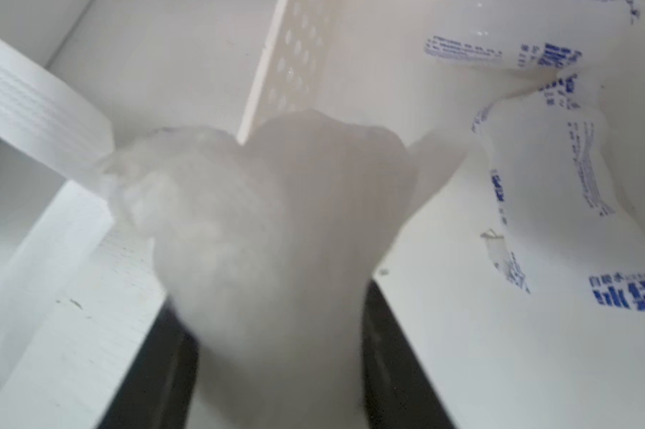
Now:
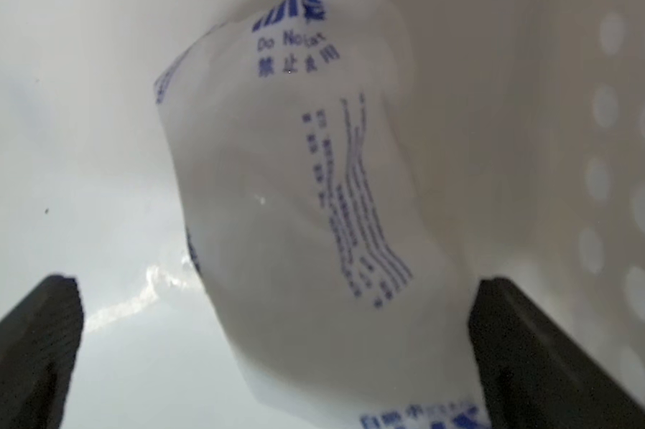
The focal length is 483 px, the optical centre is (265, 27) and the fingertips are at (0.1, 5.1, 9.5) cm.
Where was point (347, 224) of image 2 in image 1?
[585, 179]
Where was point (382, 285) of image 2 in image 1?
[602, 208]
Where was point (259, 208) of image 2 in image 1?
[542, 163]
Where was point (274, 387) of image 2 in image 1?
[542, 258]
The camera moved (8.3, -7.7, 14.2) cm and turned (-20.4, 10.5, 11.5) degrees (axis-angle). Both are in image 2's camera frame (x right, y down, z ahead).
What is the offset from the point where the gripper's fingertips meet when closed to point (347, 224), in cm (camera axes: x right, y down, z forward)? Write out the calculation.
In image 1: (585, 179)
Lens distortion: small
Corrected for the turn = (585, 179) rotated by (20.4, -10.5, -11.5) degrees = (469, -53)
Parallax in y = -53 - 224 = -277 px
Pixels from centre = -53 - 27 = -80 px
Depth = (focal length · move down - pixels from centre · move ahead) / parallax = (483 · (-7.7) - (-80) · 14.2) / (-277) = (-3719.1 - (-1136)) / (-277) = -2583.1 / (-277) = 9.3 cm
Right of the camera ≈ 1.6 cm
Down from the camera ≈ 3.5 cm
From the fingertips = (right, down, depth) - fingertips = (1.6, 3.5, 9.3) - (0.1, 5.1, 9.5) = (1.5, -1.6, -0.2) cm
Is that point where the fingertips would close? maybe
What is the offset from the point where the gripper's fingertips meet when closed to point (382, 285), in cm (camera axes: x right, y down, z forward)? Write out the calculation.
In image 1: (602, 208)
Lens distortion: small
Corrected for the turn = (602, 208) rotated by (20.4, -10.5, -11.5) degrees = (483, -31)
Parallax in y = -31 - 285 = -316 px
Pixels from centre = -31 - 27 = -58 px
Depth = (focal length · move down - pixels from centre · move ahead) / parallax = (483 · (-7.7) - (-58) · 14.2) / (-316) = (-3719.1 - (-823.6)) / (-316) = -2895.5 / (-316) = 9.2 cm
Right of the camera ≈ 2.2 cm
Down from the camera ≈ 4.6 cm
From the fingertips = (right, down, depth) - fingertips = (2.2, 4.6, 9.2) - (0.1, 5.1, 9.5) = (2.1, -0.5, -0.3) cm
Is that point where the fingertips would close? maybe
